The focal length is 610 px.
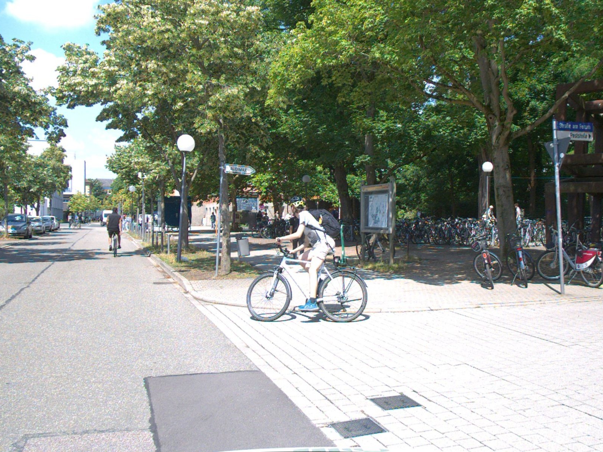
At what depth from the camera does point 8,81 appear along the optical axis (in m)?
19.2

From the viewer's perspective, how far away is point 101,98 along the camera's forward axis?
20.5m

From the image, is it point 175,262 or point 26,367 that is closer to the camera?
point 26,367

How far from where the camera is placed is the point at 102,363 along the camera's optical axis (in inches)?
252

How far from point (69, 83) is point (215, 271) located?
9.84 meters

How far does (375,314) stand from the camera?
8.52 meters

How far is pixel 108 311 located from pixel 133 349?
9.99 ft

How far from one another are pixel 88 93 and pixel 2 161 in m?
12.8

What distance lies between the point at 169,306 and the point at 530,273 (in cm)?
704

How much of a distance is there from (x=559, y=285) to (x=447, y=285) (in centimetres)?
207

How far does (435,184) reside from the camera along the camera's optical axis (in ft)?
167

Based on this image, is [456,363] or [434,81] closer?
[456,363]

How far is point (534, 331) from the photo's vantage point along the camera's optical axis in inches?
301

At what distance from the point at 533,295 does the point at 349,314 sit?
3.65 meters

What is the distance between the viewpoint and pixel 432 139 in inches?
838

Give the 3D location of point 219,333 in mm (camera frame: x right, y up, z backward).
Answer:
(-1102, -1383, -8246)

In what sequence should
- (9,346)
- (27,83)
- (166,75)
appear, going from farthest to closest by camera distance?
1. (27,83)
2. (166,75)
3. (9,346)

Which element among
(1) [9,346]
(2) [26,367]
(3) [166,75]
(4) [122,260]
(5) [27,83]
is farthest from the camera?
(4) [122,260]

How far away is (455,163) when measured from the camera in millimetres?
48108

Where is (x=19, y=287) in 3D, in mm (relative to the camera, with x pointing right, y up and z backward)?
(-6124, -1267, -13282)

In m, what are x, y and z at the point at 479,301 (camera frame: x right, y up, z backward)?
(2.87, -1.17, -9.79)

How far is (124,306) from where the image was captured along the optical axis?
10.5 meters

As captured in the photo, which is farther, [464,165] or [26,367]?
[464,165]
